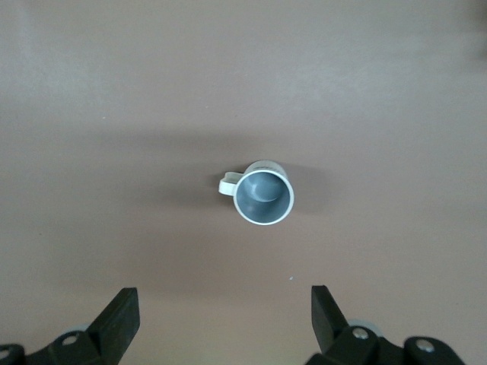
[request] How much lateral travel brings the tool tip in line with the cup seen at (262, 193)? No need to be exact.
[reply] 4 centimetres to the right
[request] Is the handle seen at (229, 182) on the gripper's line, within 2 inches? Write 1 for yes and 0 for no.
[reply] 1
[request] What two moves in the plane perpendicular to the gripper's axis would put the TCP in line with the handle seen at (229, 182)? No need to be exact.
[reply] 1 centimetre to the left, then 3 centimetres up
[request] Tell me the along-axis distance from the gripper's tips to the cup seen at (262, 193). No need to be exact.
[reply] 34 centimetres
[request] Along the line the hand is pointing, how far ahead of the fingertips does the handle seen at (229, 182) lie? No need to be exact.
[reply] 29 centimetres
